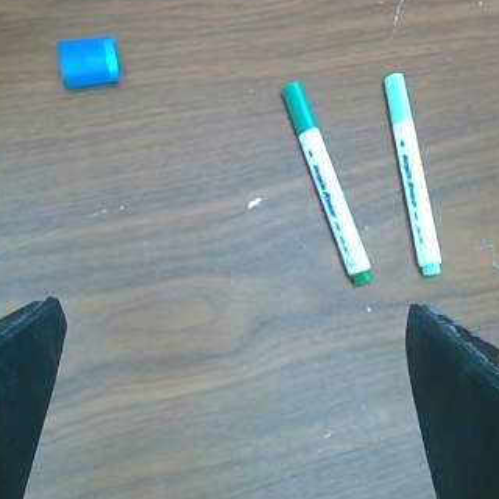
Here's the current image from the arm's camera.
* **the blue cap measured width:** 3.1 centimetres
